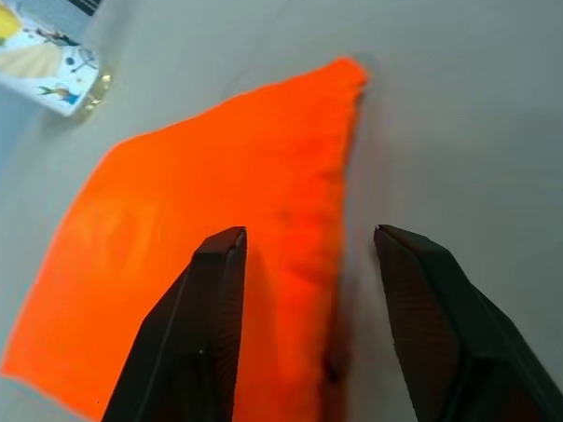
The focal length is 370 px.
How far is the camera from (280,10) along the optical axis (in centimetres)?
19.2

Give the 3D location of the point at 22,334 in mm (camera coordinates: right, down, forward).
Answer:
(-142, 68, 198)

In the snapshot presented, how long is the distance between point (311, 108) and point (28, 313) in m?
0.20

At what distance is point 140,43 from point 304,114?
9.67 inches

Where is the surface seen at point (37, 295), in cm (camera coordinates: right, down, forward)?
(-13.8, 4.8, 20.5)

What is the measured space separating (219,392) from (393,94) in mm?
109

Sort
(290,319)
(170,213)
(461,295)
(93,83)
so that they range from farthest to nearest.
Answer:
(93,83) > (170,213) > (290,319) > (461,295)

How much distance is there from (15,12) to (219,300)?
327 mm

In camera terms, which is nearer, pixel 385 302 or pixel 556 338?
pixel 556 338

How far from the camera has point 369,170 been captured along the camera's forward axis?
0.12 meters

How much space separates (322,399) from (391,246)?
0.04 metres

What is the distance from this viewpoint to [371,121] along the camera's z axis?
5.10 inches

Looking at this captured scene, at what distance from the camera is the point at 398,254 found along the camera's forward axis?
0.09 metres

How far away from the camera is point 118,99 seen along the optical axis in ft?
0.97

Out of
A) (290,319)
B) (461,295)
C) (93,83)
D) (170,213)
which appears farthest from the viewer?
(93,83)

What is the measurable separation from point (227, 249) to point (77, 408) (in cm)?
11.6

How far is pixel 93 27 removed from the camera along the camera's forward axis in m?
0.43

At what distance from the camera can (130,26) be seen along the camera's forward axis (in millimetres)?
340

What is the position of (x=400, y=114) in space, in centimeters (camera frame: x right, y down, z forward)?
(4.0, -3.3, 12.3)

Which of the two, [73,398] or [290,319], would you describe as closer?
[290,319]

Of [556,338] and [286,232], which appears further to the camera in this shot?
[286,232]

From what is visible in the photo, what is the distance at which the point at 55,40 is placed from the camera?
291 millimetres

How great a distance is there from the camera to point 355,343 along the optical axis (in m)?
0.10
